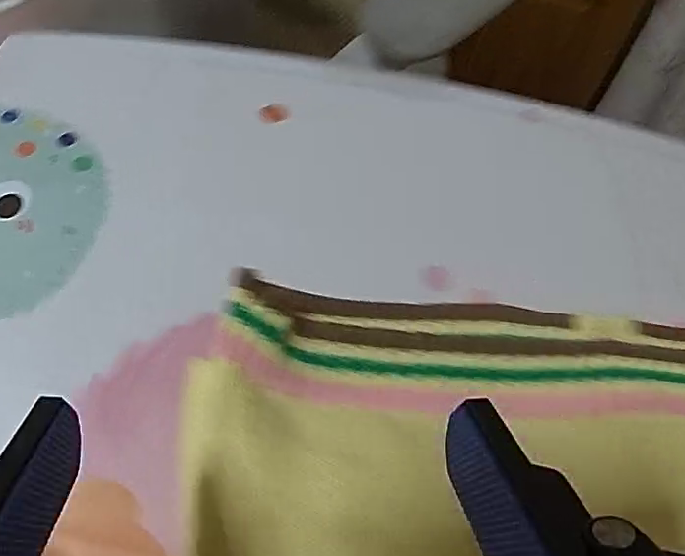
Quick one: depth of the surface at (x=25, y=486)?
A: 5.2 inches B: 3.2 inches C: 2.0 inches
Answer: B
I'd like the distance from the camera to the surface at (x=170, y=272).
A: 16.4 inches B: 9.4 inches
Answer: B
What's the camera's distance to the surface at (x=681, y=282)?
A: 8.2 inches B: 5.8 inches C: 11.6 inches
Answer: C
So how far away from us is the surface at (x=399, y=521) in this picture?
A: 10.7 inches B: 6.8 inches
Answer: B
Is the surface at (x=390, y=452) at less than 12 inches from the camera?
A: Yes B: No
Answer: A
